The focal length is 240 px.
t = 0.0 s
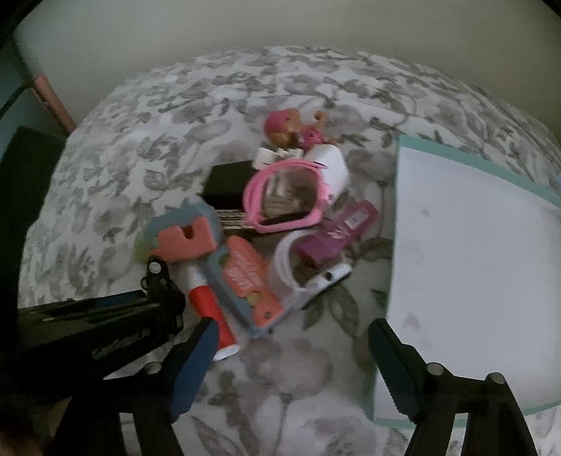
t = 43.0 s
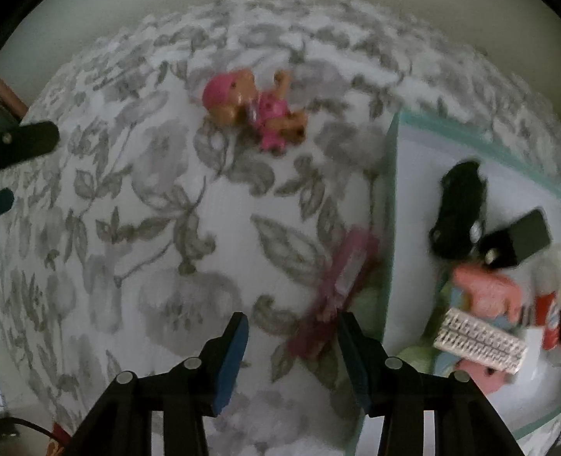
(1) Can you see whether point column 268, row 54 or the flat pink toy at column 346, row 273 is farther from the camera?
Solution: point column 268, row 54
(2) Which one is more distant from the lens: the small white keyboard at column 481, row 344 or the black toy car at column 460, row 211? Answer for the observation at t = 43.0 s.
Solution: the black toy car
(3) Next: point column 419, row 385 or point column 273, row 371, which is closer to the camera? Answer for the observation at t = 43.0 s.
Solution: point column 419, row 385
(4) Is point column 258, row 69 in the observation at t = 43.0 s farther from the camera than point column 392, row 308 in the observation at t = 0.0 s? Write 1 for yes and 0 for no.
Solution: 1
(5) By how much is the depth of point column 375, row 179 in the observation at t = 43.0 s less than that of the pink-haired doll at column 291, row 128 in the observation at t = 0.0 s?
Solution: 0.072 m
